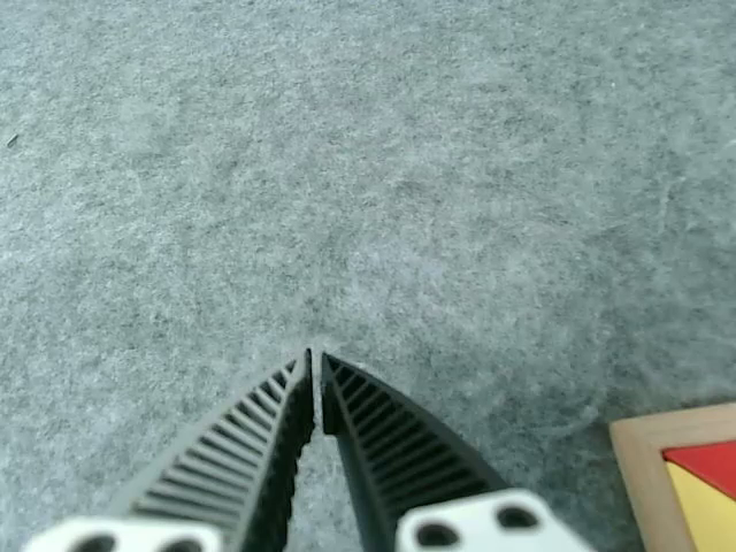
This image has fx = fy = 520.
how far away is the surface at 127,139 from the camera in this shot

24.2 cm

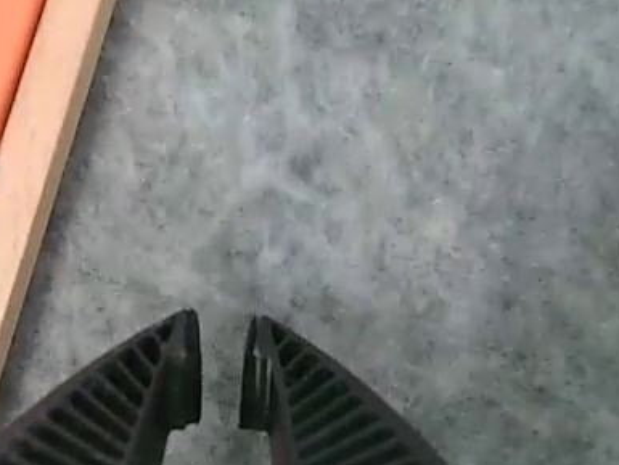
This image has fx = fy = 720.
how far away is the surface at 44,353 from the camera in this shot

12.7 cm

